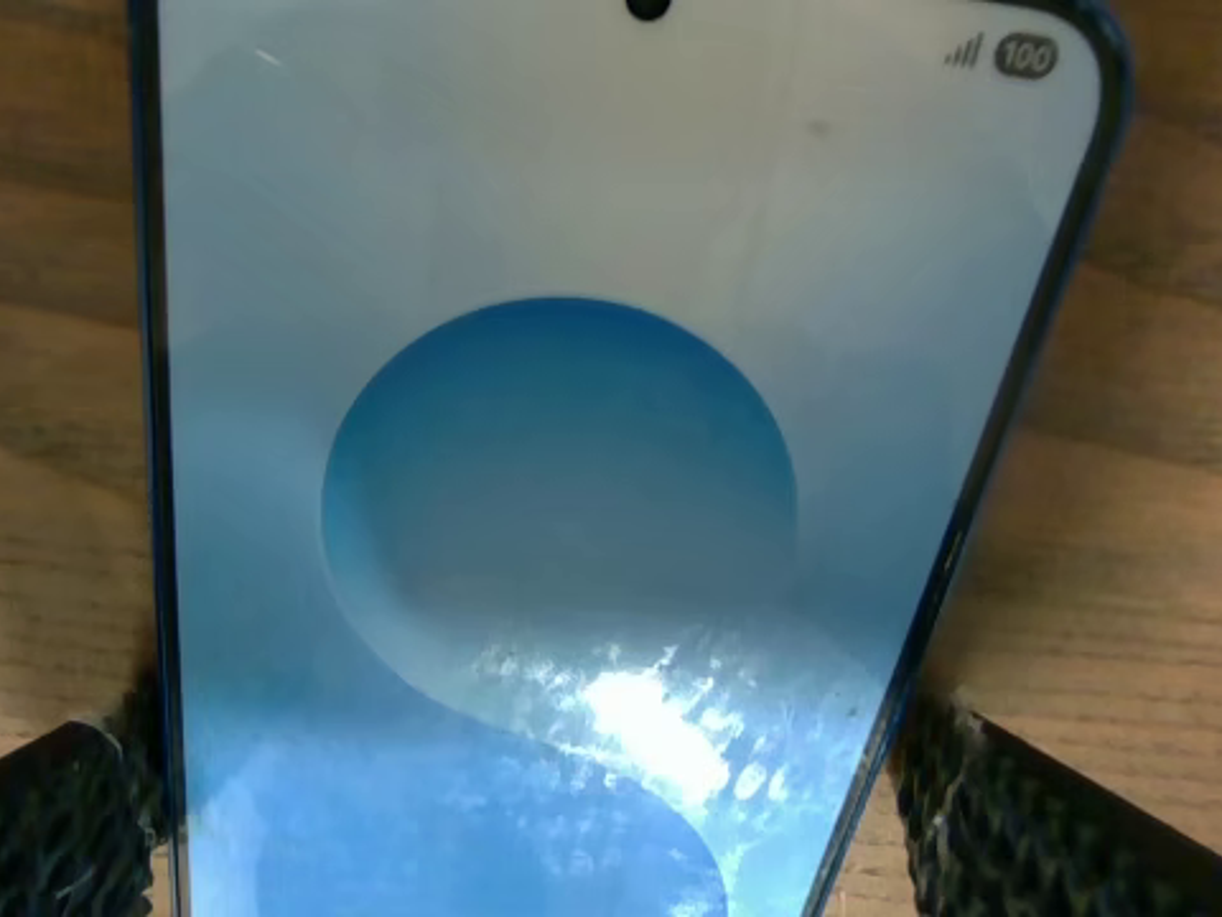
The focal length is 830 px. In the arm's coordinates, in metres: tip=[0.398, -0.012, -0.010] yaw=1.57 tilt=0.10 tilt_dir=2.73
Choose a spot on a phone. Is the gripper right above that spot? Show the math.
Phone: pixel (609, 258)
Going straight down, the gripper lands at: (538, 751)
Error right in the image ~ 0.005 m
Error up in the image ~ 0.056 m
Image right, in the arm's axes = (cos(yaw), sin(yaw)) = (cos(1.57), sin(1.57)) = (0.001, 1.000)
Image up, in the arm's axes = (-sin(yaw), cos(yaw)) = (-1.000, 0.001)
Move = error right * image right + error up * image up = 0.005 * (0.001, 1.000) + 0.056 * (-1.000, 0.001) = (-0.056, 0.005) m
Target = tip + move = (0.398, -0.012) + (-0.056, 0.005) = (0.342, -0.007) m
Distance to move = sqrt((-0.056)**2 + 0.005**2) = 0.056 m
Lined up (within 0.02 m)? 0.056 >= 0.02, so no
